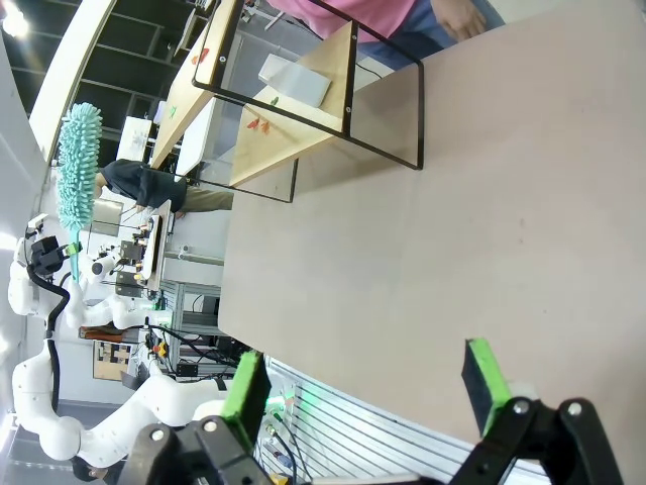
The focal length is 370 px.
The spot at column 490, row 246 is it farther from camera than the spot at column 80, row 49?
Nope.

How far back from the lens is the spot at column 30, row 347? Answer in cm.
403.0 cm.

What is the depth value of the spot at column 272, row 274? Answer in cm.
88.2 cm.

What's the camera-distance offset of the spot at column 87, row 361 beyond the spot at column 370, row 104? Answer in cm.
386.2 cm.

